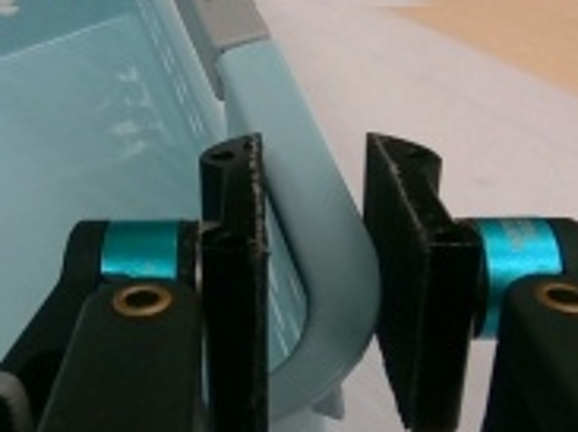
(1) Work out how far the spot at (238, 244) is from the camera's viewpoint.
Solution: Approx. 8.4 centimetres.
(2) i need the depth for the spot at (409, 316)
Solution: Approx. 9.2 centimetres.
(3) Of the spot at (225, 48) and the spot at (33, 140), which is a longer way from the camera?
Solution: The spot at (33, 140).
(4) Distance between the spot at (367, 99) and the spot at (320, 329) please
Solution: Approx. 15.4 centimetres.
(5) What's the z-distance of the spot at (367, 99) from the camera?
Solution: Approx. 24.1 centimetres.
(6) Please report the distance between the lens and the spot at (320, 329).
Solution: Approx. 10.0 centimetres.
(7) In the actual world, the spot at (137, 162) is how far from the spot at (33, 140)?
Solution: Approx. 4.3 centimetres.
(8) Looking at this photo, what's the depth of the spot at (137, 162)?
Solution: Approx. 23.6 centimetres.
